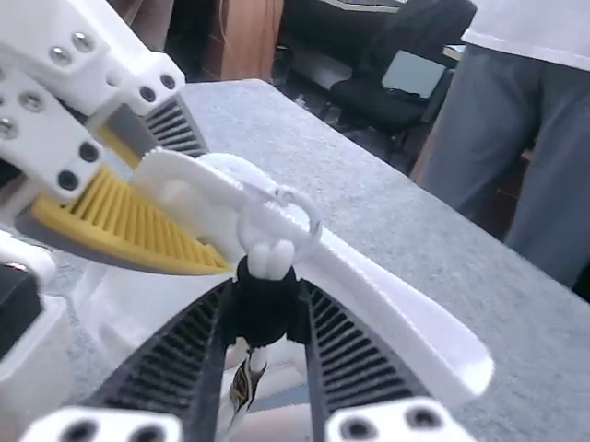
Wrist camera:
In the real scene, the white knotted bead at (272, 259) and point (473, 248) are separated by 48 cm, point to point.
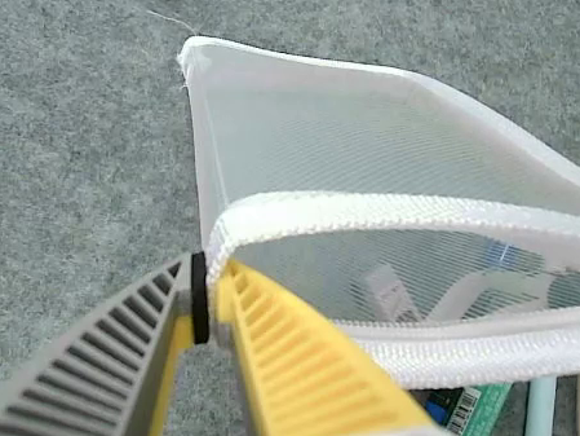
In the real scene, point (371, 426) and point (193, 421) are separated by 21 cm, point to point.
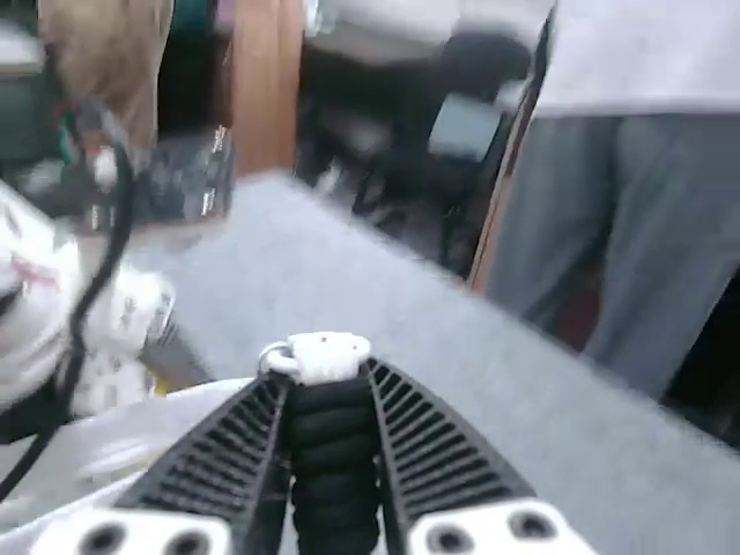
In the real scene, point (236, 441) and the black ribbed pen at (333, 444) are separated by 2 cm, point to point.
